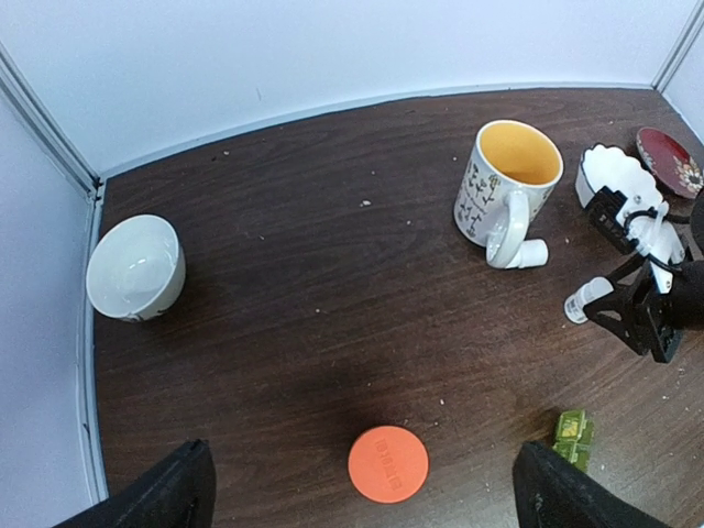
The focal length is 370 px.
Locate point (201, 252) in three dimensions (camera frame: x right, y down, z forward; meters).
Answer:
(-0.187, -0.026, 0.404)

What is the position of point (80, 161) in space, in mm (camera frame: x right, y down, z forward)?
(-438, -177, 444)

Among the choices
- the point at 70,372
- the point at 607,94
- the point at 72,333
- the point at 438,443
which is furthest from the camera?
the point at 607,94

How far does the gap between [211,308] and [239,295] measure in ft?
0.111

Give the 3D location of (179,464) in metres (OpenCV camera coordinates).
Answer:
(-0.046, 0.048, 0.078)

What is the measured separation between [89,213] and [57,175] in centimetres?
8.3

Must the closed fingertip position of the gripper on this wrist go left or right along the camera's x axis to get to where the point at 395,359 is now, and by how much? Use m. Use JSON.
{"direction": "right", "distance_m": 0.031}

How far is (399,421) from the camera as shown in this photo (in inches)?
12.82

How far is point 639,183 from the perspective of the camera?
415 millimetres

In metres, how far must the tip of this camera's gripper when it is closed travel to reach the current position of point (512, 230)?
0.258

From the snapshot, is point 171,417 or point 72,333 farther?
point 72,333

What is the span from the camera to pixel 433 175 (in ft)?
1.475

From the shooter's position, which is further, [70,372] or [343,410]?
[70,372]

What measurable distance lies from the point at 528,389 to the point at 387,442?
0.189m

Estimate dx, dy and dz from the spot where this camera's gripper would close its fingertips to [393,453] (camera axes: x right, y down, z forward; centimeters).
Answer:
(1.9, 6.1, 12.4)

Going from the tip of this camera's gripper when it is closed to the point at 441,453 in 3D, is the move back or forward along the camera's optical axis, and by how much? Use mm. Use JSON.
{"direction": "forward", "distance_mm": 218}

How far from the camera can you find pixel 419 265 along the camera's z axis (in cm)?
39.5

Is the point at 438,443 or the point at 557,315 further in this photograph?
the point at 557,315

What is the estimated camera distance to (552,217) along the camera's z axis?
16.67 inches

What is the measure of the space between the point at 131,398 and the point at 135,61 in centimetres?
40.8

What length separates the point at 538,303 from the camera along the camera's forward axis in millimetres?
374

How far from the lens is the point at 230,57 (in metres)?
0.406

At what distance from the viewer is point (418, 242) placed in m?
0.407

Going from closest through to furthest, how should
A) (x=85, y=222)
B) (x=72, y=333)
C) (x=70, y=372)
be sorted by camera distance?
(x=70, y=372) < (x=72, y=333) < (x=85, y=222)

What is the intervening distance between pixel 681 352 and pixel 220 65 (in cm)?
70.2

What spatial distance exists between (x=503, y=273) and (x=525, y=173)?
11.2cm

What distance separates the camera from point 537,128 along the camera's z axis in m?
0.495
